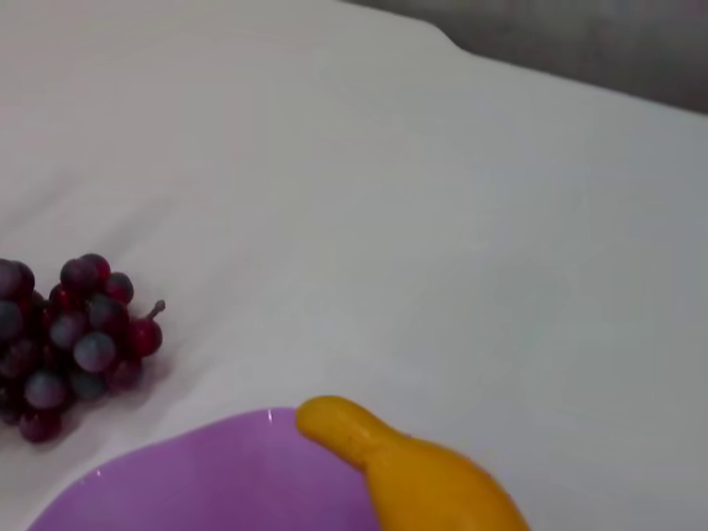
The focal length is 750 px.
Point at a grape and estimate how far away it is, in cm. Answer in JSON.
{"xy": [94, 351], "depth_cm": 35.1}
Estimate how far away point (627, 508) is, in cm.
31.0
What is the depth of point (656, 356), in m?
0.361
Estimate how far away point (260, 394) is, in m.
0.374
